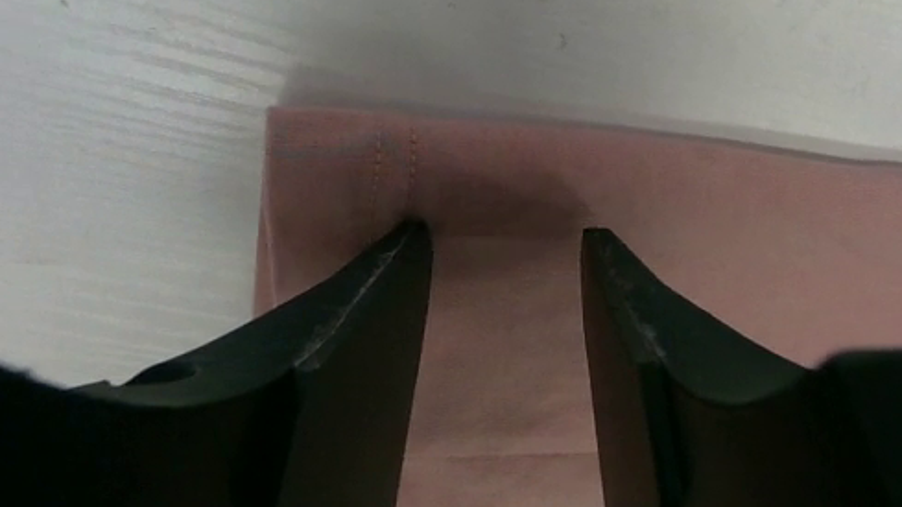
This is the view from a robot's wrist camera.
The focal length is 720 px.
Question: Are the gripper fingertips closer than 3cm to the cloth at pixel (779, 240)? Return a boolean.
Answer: False

